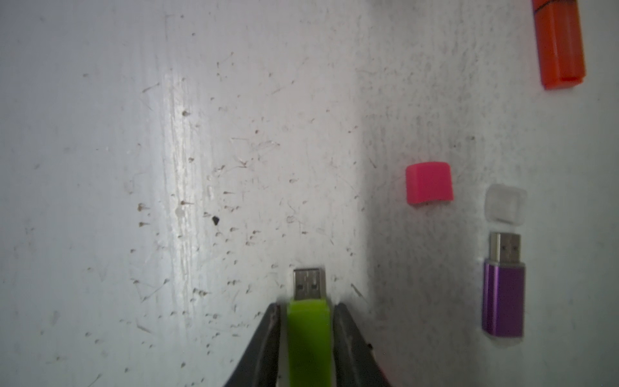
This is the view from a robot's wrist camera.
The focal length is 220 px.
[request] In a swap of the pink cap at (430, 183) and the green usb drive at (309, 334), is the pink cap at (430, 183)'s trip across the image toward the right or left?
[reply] left
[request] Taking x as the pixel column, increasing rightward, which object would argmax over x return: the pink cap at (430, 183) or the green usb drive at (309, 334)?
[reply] the pink cap
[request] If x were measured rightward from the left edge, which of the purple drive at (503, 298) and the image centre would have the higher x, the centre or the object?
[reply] the object
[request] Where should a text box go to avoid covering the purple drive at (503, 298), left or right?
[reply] left
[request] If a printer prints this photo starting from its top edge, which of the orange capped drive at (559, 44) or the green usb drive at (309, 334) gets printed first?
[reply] the orange capped drive
